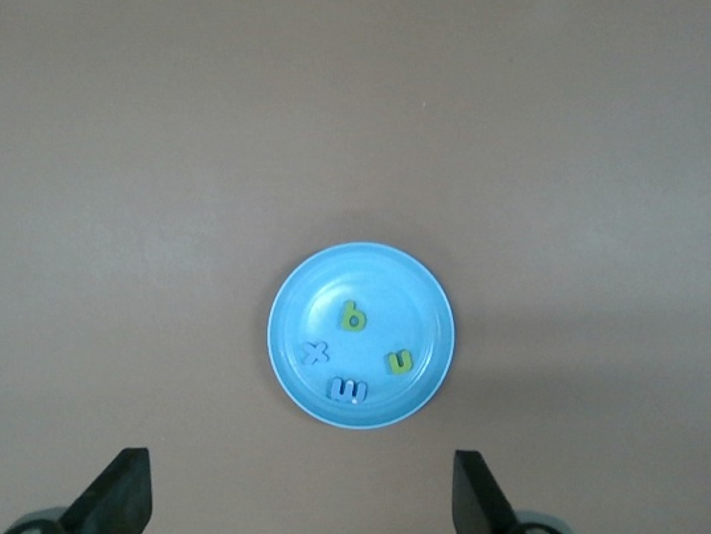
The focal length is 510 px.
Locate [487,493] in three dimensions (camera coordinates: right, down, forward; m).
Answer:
(0.032, 0.055, 0.123)

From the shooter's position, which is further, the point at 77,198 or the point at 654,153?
the point at 654,153

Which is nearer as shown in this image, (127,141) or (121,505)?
(121,505)

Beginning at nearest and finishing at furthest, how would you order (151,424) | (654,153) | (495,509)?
(495,509)
(151,424)
(654,153)

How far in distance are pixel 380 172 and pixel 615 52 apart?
299 millimetres

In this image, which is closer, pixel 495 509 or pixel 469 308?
pixel 495 509

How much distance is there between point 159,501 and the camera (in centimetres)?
55.4

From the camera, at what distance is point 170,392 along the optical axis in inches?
21.96

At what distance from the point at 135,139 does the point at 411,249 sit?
330mm

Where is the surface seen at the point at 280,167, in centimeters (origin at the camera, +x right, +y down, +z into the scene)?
(-8.4, -11.0, 57.1)

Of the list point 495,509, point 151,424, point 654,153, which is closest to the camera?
point 495,509

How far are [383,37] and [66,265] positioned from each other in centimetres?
43.5

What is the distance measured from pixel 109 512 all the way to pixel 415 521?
519 mm

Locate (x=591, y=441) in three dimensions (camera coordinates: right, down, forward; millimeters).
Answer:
(266, 198, 582)

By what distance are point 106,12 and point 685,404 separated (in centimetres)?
78.6

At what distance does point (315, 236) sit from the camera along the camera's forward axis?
0.571 meters

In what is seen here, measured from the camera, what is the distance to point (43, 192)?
55.6 cm

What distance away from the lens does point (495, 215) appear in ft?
1.912

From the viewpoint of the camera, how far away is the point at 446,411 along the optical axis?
573 millimetres

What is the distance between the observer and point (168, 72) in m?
0.568

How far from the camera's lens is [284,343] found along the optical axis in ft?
1.821

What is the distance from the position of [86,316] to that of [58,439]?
0.465 feet

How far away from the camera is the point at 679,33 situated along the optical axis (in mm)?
601
